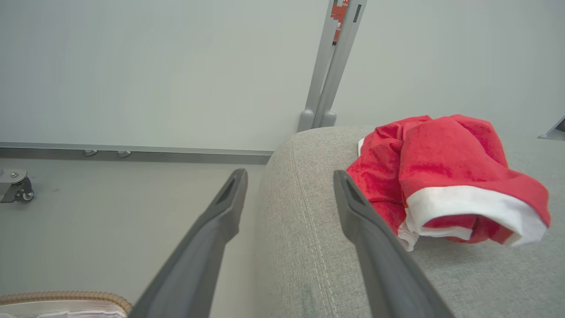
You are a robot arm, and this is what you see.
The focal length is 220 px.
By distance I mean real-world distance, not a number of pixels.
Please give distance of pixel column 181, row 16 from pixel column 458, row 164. 20.7 inches.
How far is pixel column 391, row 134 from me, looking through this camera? 10.4 inches.
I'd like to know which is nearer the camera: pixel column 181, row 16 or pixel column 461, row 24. Pixel column 181, row 16.
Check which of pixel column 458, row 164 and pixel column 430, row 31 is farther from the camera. Pixel column 430, row 31.
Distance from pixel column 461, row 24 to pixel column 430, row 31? 3.2 inches.
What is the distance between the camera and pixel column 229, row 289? 17.9 inches.
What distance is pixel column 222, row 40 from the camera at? 18.6 inches.
